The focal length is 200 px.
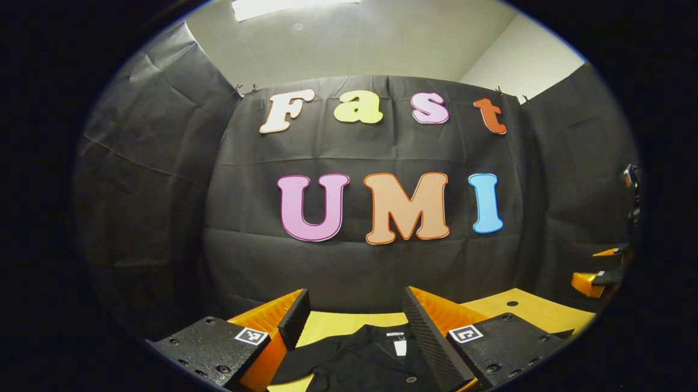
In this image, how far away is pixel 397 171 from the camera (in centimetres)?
71.5

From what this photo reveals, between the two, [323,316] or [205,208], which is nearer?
[323,316]

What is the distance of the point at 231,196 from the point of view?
769mm

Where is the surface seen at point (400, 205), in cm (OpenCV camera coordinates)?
(18.9, 3.9, 67.8)

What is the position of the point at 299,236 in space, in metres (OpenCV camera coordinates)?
(-0.193, 0.177, 0.700)

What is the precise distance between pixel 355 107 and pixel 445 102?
46.6 centimetres

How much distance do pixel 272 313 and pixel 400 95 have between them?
1028mm

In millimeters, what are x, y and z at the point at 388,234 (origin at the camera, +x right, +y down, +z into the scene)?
(143, 157, 663)

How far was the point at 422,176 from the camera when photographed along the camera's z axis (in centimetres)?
69.5

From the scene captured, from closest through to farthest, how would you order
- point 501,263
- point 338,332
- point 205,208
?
point 338,332 → point 501,263 → point 205,208

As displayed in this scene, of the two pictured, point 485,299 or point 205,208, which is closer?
point 485,299

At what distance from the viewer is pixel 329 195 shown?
723 mm

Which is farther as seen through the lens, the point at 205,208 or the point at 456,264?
the point at 205,208

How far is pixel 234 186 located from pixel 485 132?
1.25m

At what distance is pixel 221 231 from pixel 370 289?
2.319ft

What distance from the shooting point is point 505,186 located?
634 mm

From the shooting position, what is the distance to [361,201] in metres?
0.70

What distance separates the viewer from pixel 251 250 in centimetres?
69.4

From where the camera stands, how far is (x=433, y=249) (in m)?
0.64

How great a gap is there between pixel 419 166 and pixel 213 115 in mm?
1040

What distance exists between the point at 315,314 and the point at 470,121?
1199 millimetres

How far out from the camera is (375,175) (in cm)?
71.5

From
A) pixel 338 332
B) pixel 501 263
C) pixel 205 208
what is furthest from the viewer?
pixel 205 208
